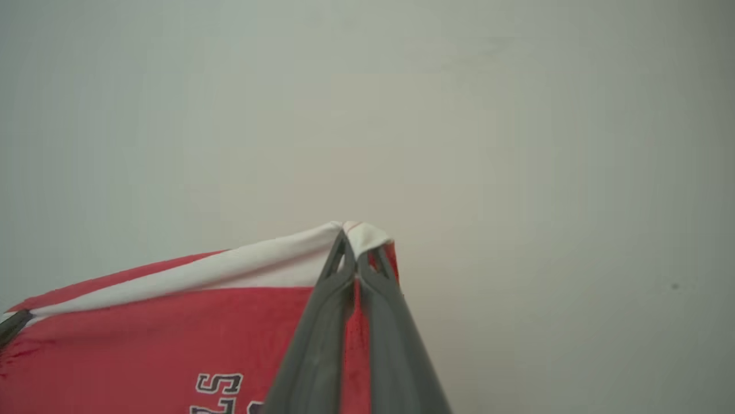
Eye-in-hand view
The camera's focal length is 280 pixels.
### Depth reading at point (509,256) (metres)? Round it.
0.31

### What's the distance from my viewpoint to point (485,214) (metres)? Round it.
0.31

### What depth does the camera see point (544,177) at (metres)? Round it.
0.30

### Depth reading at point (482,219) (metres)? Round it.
0.31

